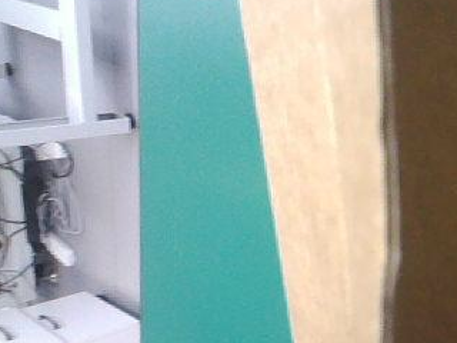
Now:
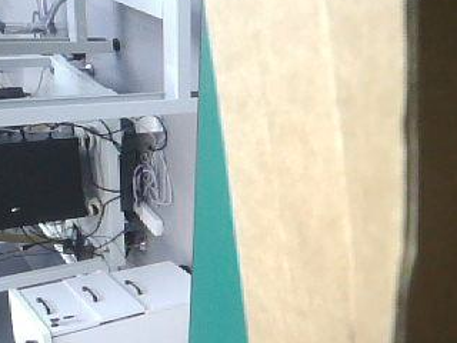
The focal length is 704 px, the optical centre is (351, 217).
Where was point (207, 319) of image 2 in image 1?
[164, 341]
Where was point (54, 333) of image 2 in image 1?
out of view
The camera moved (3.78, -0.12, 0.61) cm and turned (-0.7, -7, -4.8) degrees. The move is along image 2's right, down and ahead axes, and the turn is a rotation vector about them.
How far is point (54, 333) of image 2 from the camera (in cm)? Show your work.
Same point in image 1: out of view, so can't triangulate
Depth ≈ 298.6 cm
